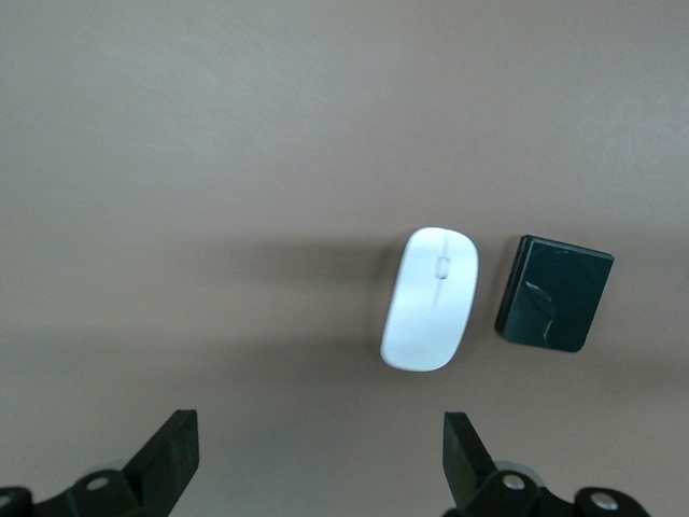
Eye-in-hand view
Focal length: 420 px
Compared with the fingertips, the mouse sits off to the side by 3.0 inches right.
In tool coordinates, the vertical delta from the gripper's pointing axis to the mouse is 1.1 inches up.
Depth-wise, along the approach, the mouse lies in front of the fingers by 6.1 inches.
